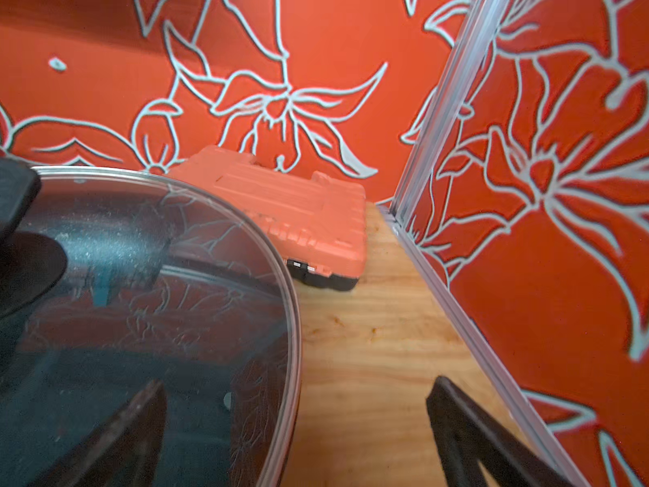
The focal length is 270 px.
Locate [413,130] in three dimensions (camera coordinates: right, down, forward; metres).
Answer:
(0.156, -0.191, 0.505)

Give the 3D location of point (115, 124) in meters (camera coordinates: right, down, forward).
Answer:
(-0.331, -0.175, 0.394)

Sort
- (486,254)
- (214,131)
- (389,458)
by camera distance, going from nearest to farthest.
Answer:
(389,458) < (486,254) < (214,131)

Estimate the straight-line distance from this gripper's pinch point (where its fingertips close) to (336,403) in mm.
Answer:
152

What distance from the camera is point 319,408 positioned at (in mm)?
221

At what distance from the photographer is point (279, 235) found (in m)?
0.289

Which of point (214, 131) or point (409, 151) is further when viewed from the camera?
point (409, 151)

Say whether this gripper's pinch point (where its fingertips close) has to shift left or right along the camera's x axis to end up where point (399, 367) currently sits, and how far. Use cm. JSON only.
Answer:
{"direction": "right", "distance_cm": 7.9}

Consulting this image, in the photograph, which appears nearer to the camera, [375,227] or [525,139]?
[525,139]

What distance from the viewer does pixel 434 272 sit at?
497 mm

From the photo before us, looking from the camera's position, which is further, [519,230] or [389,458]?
[519,230]

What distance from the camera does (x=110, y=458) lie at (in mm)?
61

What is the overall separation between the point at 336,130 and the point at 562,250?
0.339 m

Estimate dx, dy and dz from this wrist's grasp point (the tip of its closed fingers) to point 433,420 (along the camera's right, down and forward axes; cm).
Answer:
(4.5, 0.7, 0.1)

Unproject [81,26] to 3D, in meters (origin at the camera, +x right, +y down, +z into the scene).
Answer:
(-0.325, -0.271, 0.326)

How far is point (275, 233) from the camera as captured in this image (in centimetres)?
28.9

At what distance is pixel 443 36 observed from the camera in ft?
1.420

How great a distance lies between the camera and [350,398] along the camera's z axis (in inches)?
9.21

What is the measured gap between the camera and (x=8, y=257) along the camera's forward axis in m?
0.117

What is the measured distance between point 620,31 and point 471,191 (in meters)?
0.198

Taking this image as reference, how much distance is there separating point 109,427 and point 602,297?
0.377m

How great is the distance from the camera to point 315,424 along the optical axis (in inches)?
8.30

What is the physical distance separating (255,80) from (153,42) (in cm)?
14.5

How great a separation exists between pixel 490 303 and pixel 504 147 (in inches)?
7.62

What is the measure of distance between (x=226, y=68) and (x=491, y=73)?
376 mm

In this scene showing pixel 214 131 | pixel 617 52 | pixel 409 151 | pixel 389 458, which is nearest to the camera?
pixel 389 458

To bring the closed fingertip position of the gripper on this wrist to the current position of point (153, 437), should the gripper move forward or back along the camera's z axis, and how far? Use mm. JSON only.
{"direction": "back", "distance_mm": 17}
